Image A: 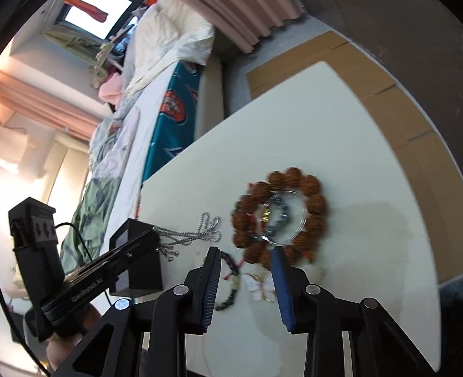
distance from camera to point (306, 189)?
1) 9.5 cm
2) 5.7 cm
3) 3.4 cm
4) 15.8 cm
4
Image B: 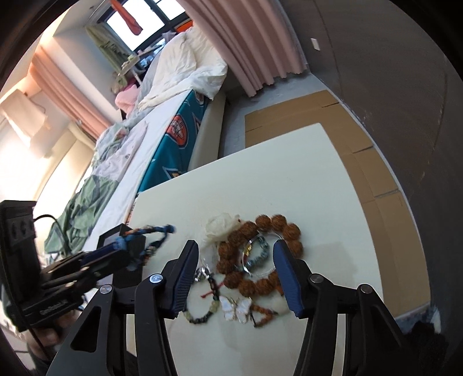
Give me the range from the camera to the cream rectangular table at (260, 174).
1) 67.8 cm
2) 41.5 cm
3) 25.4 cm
3
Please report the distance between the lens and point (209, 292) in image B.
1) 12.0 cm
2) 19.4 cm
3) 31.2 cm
2
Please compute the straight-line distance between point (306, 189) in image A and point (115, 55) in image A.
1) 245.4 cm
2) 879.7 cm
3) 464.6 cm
1
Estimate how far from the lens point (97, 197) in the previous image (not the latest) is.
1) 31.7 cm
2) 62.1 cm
2
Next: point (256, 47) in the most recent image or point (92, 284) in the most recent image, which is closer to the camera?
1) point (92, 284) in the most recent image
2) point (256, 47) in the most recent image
1
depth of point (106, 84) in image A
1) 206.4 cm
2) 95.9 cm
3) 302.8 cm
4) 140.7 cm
4
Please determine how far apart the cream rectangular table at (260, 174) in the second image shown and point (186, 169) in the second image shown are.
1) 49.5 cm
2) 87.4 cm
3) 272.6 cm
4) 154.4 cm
1
